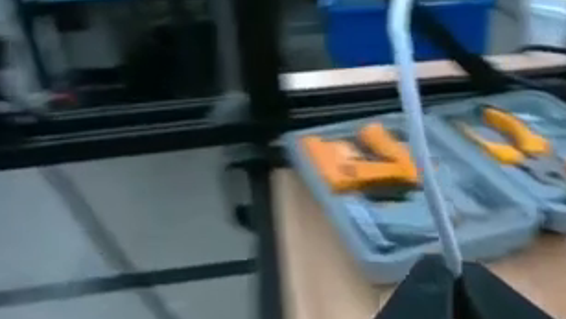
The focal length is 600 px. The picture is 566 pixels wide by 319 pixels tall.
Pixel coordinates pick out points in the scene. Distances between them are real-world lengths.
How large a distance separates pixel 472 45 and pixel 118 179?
1.267 m

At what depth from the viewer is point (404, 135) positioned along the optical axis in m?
0.494

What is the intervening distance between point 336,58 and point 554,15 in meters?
0.713

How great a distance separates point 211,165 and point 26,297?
0.737 metres

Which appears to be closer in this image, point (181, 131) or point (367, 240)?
point (367, 240)

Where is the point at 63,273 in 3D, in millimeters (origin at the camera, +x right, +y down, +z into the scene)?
(-566, 304, 1696)

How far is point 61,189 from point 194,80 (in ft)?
2.059

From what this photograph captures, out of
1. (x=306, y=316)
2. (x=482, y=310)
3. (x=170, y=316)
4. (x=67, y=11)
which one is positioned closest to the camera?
(x=482, y=310)

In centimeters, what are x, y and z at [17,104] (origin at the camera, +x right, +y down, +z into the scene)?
(-22.4, -4.7, 56.8)

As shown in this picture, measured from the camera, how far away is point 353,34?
1.925 meters

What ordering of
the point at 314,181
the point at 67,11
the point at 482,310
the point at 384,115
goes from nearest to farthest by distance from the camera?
1. the point at 482,310
2. the point at 314,181
3. the point at 384,115
4. the point at 67,11

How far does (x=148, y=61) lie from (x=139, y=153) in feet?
7.030

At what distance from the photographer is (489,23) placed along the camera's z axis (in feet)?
6.168

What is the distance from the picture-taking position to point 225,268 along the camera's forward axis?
1630 millimetres

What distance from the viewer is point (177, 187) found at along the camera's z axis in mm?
2049

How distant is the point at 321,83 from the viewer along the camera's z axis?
0.671 meters

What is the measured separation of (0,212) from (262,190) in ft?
5.841

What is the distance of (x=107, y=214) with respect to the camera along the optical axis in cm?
194.7

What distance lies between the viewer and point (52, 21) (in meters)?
2.325

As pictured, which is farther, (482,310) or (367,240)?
(367,240)

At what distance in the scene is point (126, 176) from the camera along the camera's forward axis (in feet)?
7.081

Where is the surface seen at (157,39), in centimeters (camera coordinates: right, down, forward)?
(-51.3, -50.6, 269.1)

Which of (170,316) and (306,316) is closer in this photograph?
(306,316)
